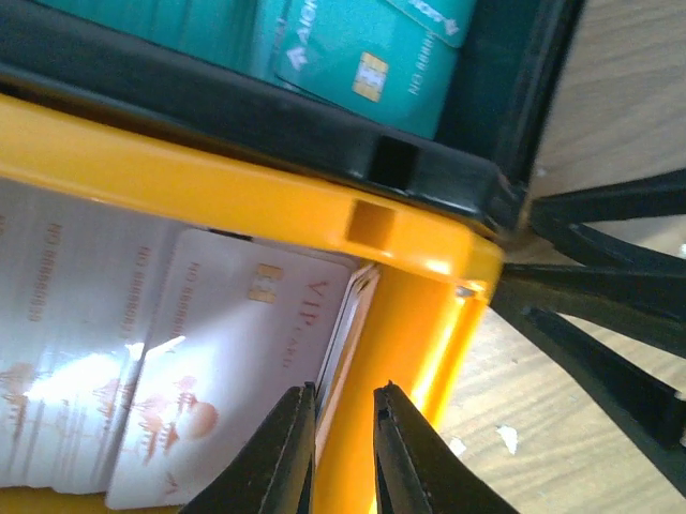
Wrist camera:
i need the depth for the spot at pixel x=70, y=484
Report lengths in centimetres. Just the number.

11.9

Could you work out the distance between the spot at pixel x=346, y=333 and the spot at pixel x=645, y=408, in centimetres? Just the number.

8.5

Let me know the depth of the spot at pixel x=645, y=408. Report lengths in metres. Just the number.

0.114

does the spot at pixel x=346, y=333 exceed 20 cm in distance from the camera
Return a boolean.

False

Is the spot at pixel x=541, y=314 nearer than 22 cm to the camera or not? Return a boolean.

True

